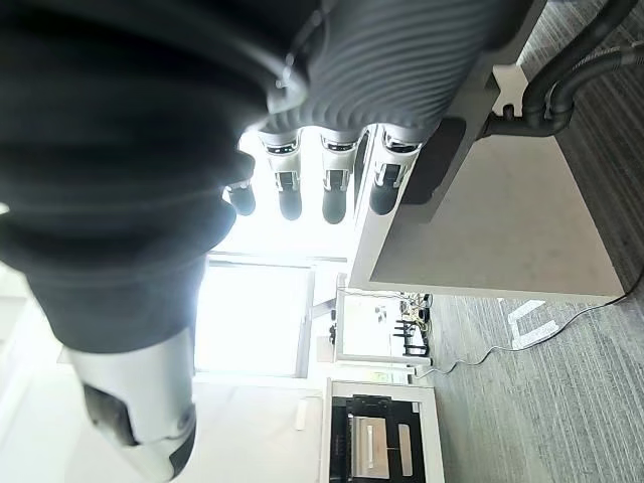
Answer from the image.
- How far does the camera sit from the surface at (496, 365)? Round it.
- Approximately 142 centimeters.
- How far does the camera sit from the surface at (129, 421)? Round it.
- Approximately 6 centimeters.
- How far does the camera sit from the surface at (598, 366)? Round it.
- Approximately 89 centimeters.
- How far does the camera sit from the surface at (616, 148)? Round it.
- Approximately 86 centimeters.
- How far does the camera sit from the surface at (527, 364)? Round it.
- Approximately 120 centimeters.
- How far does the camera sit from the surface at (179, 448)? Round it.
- Approximately 7 centimeters.
